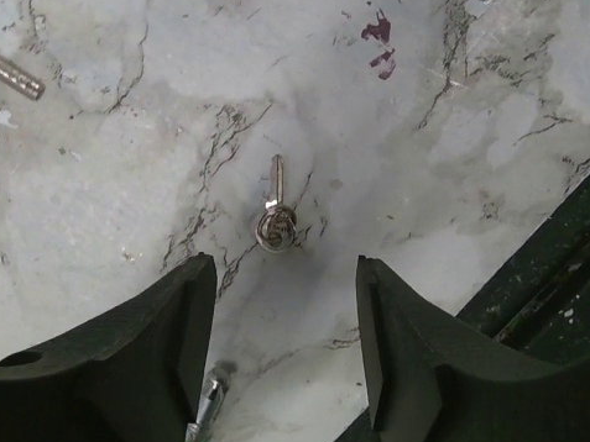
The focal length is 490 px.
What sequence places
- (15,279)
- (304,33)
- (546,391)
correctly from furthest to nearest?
(15,279), (304,33), (546,391)

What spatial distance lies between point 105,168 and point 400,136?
0.344 feet

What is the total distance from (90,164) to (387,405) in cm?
13.0

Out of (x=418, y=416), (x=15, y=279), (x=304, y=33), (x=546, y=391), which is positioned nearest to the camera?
(x=546, y=391)

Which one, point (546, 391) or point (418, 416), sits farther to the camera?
point (418, 416)

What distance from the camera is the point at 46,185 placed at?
0.572 feet

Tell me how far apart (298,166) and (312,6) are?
0.176ft

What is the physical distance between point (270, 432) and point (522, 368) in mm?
156

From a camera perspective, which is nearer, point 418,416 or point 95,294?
point 418,416

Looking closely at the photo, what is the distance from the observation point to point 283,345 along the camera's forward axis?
7.55 inches

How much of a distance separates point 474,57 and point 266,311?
0.390 ft

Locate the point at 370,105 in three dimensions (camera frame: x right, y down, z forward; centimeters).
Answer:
(2.6, -4.0, 16.7)

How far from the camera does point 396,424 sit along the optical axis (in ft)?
0.289

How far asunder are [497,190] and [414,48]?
0.060 metres

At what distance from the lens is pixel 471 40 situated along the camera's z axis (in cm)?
16.1

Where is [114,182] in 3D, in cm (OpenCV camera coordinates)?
(-6.4, -1.4, 17.4)

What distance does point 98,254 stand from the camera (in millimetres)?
181

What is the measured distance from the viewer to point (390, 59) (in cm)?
16.3

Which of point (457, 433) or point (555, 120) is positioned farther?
point (555, 120)

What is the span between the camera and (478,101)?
0.167 m

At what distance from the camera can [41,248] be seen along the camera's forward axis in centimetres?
18.1

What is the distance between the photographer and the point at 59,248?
0.181m

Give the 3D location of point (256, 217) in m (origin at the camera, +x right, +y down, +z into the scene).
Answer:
(-0.014, -0.001, 0.178)
